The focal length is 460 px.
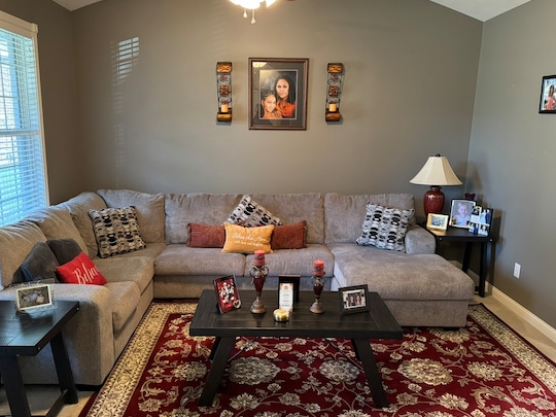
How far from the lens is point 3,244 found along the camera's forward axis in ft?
8.87

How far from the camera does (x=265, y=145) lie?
15.3 ft

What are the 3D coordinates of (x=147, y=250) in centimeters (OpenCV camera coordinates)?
(-114, 37, 399)

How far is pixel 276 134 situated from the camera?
464 centimetres

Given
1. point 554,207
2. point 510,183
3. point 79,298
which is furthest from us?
point 510,183

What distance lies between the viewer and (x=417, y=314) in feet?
11.3

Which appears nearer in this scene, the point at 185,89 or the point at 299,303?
the point at 299,303

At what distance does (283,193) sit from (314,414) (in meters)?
2.63

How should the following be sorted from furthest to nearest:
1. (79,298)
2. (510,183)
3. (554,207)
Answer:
1. (510,183)
2. (554,207)
3. (79,298)

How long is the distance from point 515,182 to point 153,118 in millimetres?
3377

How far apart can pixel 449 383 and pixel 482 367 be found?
0.36 meters

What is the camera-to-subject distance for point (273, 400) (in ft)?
8.41

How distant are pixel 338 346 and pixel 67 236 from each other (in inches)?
84.4

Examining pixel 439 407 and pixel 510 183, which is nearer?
pixel 439 407

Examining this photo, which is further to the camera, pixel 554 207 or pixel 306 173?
pixel 306 173

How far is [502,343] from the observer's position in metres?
3.33

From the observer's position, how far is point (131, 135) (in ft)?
15.1

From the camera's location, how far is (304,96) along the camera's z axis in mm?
4557

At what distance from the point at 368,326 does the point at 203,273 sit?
5.65 feet

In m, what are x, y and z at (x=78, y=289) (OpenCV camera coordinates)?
(-1.14, 0.47, 2.60)

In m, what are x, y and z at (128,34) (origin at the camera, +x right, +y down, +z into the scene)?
(-1.44, -1.67, 4.42)

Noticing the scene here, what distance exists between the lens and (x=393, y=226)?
13.6 ft

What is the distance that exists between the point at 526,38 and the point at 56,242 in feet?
12.9
